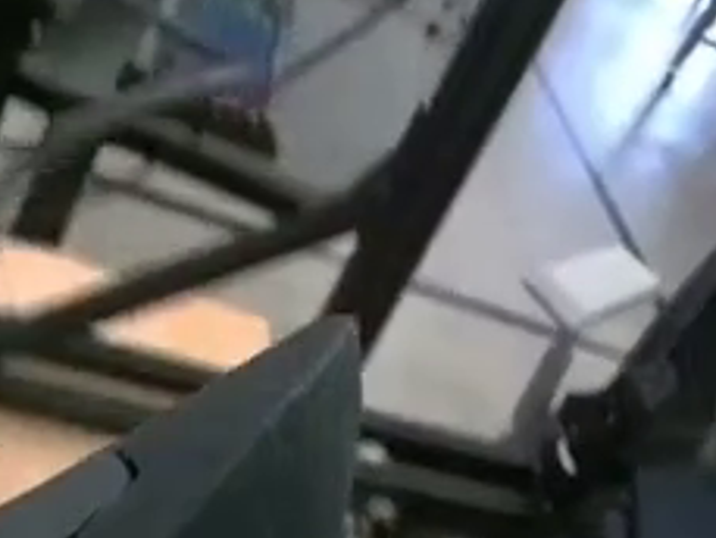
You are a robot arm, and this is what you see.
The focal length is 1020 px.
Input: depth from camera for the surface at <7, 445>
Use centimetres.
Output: 67.1 centimetres
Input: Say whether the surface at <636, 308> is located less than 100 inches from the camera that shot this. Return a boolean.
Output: true
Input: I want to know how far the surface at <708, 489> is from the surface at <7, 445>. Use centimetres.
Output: 116.7 centimetres
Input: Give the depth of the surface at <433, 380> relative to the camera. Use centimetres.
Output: 237.5 centimetres
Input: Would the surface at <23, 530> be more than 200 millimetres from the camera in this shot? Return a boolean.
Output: false
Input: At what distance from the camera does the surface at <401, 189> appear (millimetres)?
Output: 626 millimetres
